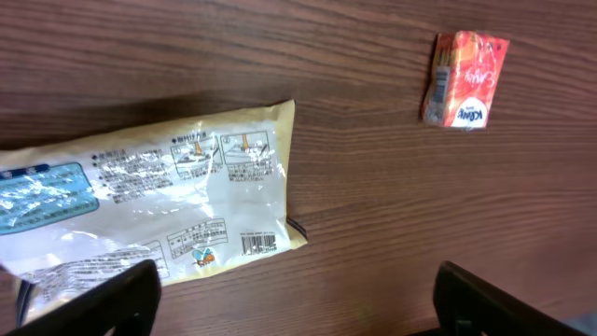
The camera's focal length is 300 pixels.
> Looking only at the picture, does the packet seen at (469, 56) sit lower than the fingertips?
No.
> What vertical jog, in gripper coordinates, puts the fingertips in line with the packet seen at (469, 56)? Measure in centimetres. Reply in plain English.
The gripper's vertical error to the packet seen at (469, 56), expressed in its own frame, is 5.2 centimeters up.
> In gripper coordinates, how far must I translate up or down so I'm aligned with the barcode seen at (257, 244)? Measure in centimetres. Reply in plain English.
For the arm to point straight at the barcode seen at (257, 244), its up/down shift in the end effector's frame is 7.8 centimeters down.
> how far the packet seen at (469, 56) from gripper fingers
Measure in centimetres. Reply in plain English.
The packet seen at (469, 56) is located 23.1 centimeters from the end effector's fingertips.
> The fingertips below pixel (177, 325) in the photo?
No.
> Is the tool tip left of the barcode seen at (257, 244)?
no
